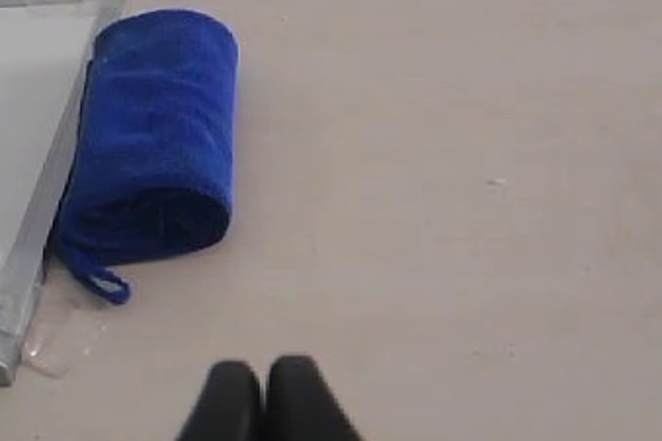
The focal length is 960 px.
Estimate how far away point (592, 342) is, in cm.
34.0
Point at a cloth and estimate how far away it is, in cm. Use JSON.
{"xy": [153, 133], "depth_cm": 39.9}
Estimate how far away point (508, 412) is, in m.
0.319
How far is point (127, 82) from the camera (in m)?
0.434
